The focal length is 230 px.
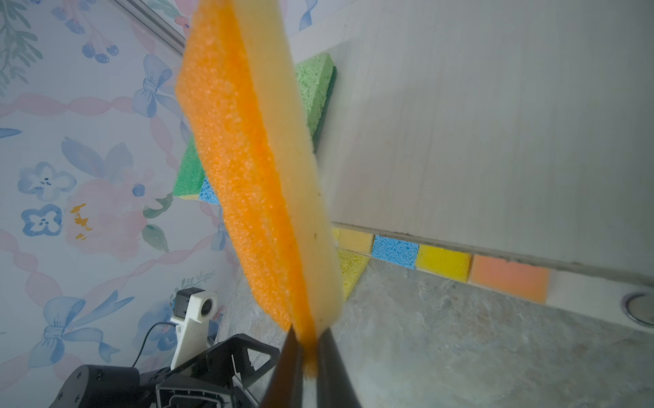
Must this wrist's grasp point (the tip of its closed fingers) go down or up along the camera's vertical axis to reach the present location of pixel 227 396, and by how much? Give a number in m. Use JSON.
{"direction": "down", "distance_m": 0.127}

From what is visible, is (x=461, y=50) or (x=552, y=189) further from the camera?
(x=461, y=50)

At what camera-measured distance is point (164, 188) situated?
61.9 centimetres

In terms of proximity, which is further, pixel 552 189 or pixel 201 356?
pixel 201 356

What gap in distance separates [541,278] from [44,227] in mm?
825

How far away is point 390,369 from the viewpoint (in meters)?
0.409

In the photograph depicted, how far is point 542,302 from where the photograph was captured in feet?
0.873

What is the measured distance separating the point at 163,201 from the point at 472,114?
27.19 inches

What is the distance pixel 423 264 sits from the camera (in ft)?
1.160

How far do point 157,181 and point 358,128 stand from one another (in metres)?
0.616

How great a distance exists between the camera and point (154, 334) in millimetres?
646

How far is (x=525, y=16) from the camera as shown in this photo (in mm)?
122

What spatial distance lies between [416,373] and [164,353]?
68.8 cm

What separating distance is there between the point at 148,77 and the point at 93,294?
1.651 feet

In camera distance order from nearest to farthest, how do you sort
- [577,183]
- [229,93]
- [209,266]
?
[229,93] → [577,183] → [209,266]

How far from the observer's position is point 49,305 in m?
0.479

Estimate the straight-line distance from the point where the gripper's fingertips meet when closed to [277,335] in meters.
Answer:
0.557

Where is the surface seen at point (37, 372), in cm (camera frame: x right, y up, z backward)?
(-57.6, -33.7, -48.5)

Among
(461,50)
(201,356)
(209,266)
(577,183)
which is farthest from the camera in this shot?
(209,266)

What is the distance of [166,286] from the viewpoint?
65.0cm

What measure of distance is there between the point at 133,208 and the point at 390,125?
646 mm

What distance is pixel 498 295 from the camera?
0.353 metres

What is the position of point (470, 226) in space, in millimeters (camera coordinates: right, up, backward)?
(77, -10, -109)

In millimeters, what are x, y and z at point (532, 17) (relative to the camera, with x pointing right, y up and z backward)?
(116, 91, -119)

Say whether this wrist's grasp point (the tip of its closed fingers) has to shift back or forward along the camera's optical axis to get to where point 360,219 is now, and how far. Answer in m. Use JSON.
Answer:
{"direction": "forward", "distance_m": 0.051}

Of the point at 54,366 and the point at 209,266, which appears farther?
the point at 209,266

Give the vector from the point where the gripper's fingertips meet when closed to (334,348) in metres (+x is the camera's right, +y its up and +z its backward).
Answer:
(0.010, 0.004, 0.015)
